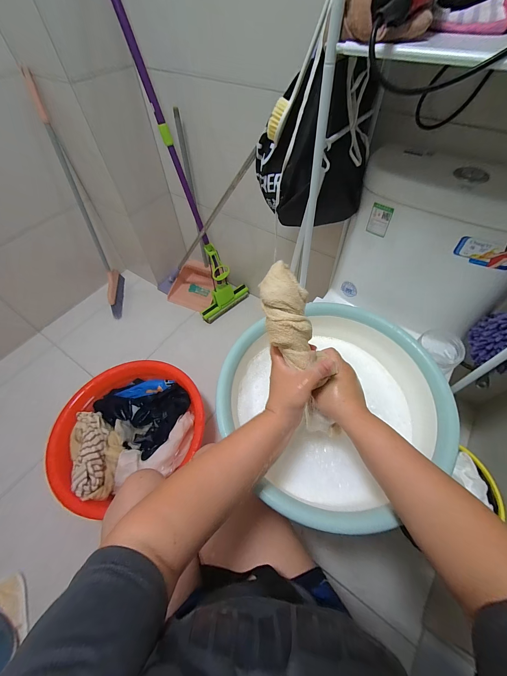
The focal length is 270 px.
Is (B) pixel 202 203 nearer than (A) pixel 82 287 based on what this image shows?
Yes

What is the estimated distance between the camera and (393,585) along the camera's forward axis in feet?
2.484

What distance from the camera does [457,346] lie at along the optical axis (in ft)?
1.840

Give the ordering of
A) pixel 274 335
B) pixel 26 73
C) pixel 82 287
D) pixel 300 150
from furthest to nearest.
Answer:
pixel 82 287, pixel 26 73, pixel 300 150, pixel 274 335

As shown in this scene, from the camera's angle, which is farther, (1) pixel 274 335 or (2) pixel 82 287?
(2) pixel 82 287

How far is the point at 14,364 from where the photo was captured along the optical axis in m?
1.296

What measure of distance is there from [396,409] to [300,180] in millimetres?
489

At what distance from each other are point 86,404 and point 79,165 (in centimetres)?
100.7

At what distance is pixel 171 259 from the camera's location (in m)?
1.436

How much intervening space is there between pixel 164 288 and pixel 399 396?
50.39 inches

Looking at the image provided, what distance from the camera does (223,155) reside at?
3.511 ft

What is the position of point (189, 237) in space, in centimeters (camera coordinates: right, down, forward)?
(-34.4, -54.0, 143.2)

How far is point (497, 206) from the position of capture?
1.514ft

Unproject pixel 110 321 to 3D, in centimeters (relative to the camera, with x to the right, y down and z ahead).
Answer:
(-70.9, -8.4, 132.4)

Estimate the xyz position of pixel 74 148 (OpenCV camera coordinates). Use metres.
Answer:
(-0.733, -0.778, 1.094)

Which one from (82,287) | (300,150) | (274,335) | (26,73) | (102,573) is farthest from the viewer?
(82,287)

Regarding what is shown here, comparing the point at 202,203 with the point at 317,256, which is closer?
the point at 317,256

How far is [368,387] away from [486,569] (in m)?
0.315

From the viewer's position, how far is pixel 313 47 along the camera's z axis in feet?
1.422

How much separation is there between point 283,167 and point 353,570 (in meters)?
1.082

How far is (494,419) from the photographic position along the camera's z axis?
86.6 centimetres

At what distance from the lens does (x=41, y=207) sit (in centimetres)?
121.4

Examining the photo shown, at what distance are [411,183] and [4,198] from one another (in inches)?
58.58
